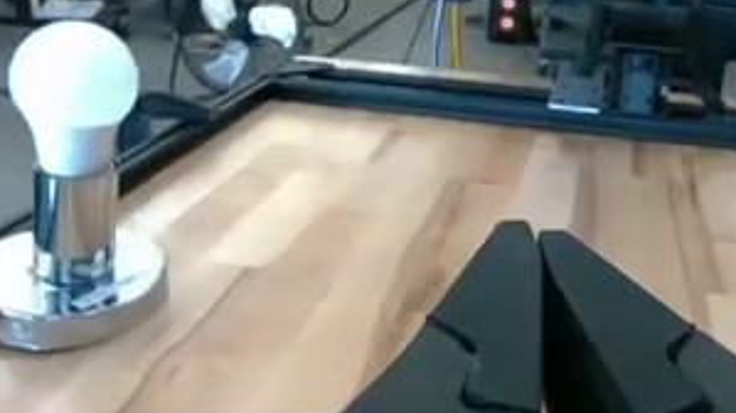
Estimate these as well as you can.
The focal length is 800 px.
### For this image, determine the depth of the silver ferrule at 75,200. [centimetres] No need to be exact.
Approximately 34 cm

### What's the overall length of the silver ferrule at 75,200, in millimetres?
Approximately 47 mm

